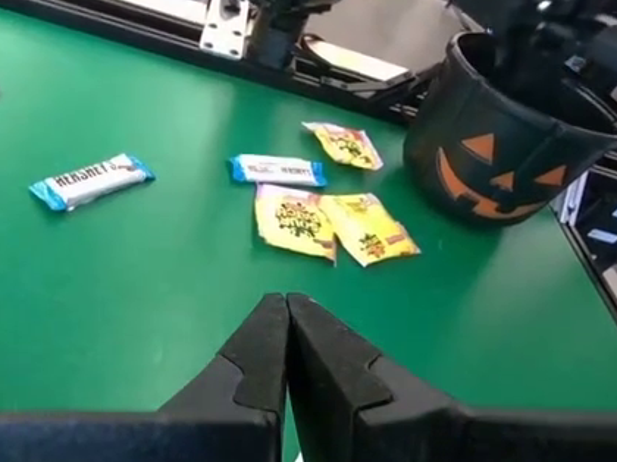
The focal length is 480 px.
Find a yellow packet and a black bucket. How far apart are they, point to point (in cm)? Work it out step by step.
Yellow packet: pixel (296, 229), depth: about 39.3 cm
Black bucket: pixel (501, 148), depth: about 39.4 cm
Difference across the image: about 18.4 cm
Depth difference = 39.4 - 39.3 = 0.1 cm
Distance = sqrt(difference across the image^2 + depth difference^2) = sqrt(18.4^2 + 0.1^2) = 18.4 cm
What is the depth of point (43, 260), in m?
0.315
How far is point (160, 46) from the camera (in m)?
0.536
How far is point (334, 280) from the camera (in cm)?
37.4
